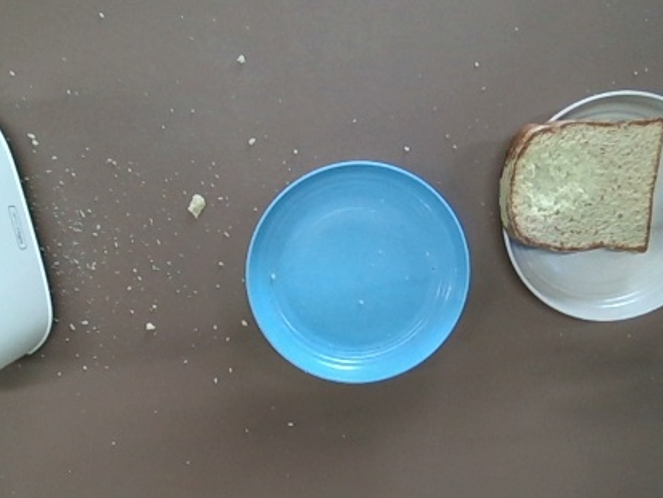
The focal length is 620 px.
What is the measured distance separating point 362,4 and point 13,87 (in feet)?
1.01

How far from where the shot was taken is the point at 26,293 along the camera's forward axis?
1.652 ft

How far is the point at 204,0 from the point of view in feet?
1.78

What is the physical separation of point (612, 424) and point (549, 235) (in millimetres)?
212

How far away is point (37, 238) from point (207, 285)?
0.526ft

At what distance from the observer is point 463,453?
1.973 ft

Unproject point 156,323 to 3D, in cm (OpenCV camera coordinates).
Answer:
(-16.4, 7.0, 57.1)

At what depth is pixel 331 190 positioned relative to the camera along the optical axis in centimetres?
55.3

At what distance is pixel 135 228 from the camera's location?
1.837ft

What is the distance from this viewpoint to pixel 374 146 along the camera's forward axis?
0.56 m

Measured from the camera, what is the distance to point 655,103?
561 mm

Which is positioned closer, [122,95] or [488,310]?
[122,95]

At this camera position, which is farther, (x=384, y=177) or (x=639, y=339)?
(x=639, y=339)

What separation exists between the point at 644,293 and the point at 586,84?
19.4cm

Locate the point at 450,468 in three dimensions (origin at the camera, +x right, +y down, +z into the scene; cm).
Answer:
(11.7, 21.7, 60.3)

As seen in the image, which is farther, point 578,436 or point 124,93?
point 578,436

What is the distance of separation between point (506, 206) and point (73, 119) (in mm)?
381

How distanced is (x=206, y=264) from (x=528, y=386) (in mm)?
327

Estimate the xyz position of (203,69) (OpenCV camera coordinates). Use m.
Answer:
(-0.112, -0.153, 0.548)

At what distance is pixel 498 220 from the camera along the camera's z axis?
57.6 centimetres

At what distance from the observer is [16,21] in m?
0.53
